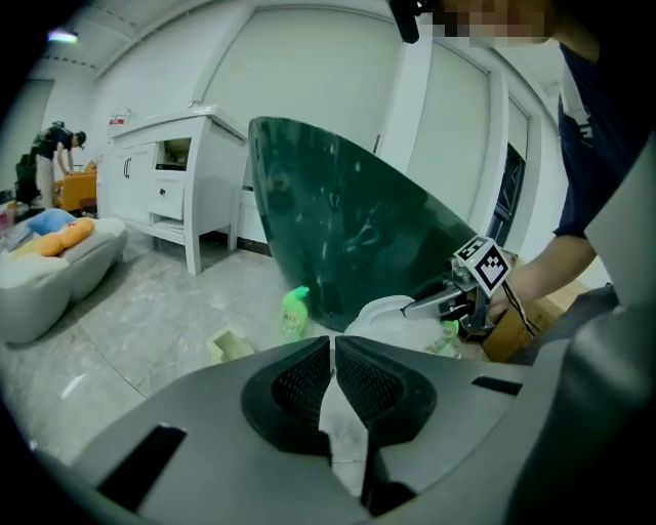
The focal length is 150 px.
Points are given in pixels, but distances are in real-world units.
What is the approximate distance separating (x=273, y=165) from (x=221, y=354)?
462 millimetres

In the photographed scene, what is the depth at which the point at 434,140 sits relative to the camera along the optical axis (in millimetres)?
894

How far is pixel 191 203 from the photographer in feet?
1.71

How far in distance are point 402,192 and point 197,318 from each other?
0.76 meters

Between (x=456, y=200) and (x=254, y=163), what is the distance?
58.98 inches

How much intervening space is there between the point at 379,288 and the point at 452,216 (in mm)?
301

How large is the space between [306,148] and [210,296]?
26.55 inches

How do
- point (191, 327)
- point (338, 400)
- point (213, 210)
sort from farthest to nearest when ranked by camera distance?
point (213, 210)
point (191, 327)
point (338, 400)

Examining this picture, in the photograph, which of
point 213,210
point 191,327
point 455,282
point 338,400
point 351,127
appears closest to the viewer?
point 455,282

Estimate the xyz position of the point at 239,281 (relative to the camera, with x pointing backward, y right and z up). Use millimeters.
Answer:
(-732, -463, -100)

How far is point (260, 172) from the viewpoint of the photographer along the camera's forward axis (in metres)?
0.35

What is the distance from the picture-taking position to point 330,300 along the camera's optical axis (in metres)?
0.51

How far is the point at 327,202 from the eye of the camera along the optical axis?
13.29 inches

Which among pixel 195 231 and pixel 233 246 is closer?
pixel 195 231

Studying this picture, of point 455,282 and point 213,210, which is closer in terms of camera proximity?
point 455,282

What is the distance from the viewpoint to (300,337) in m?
0.48

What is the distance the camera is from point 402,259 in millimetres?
404

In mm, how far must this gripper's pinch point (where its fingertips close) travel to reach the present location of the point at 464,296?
226

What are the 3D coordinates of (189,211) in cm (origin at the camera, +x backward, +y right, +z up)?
(-53.4, -62.5, 22.7)

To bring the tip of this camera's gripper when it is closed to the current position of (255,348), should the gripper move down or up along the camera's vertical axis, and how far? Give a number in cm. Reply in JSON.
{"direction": "down", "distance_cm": 22.5}

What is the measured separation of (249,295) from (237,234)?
23.53 inches

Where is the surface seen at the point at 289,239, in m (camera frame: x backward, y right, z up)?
(-0.418, -0.108, 0.064)

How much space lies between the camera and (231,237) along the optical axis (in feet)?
3.25

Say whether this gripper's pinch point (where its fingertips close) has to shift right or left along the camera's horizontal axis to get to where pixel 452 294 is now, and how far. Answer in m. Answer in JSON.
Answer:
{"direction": "right", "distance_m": 0.187}

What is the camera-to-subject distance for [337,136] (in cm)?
25.5

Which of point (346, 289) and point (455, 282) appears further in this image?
point (346, 289)

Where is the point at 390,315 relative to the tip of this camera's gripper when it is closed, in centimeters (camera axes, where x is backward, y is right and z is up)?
(-14.5, 10.0, -4.1)
